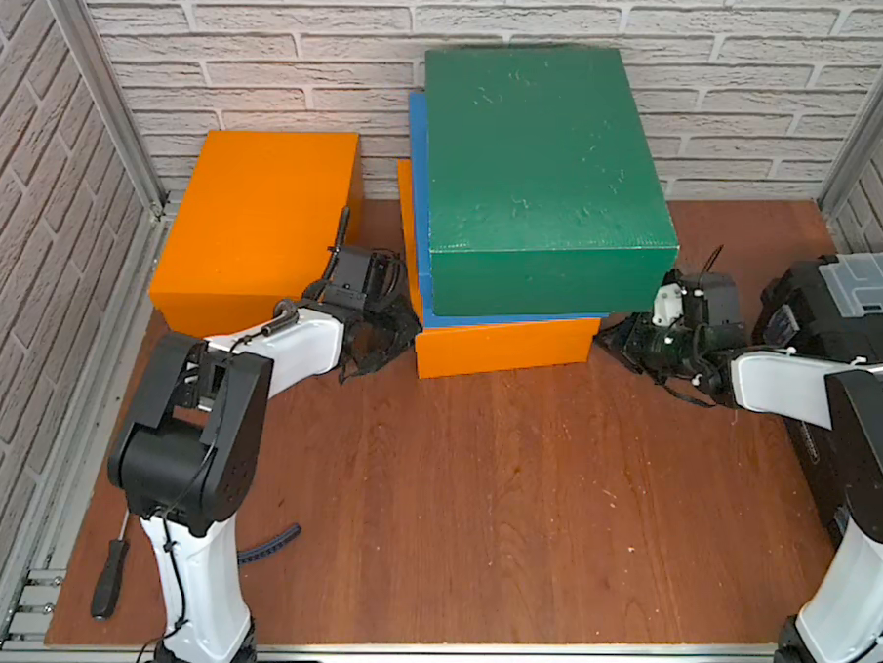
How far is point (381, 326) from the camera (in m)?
0.868
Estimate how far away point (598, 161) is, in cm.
78.2
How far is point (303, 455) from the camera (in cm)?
93.4
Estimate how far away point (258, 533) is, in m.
0.873
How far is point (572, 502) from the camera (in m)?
0.900
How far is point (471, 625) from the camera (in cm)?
80.9
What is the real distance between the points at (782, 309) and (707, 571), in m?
0.345
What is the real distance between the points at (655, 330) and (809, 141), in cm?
53.9
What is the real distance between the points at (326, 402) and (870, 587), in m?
0.667
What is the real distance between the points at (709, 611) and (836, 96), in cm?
79.9
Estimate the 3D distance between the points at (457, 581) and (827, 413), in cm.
48.1
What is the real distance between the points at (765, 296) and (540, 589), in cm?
49.3
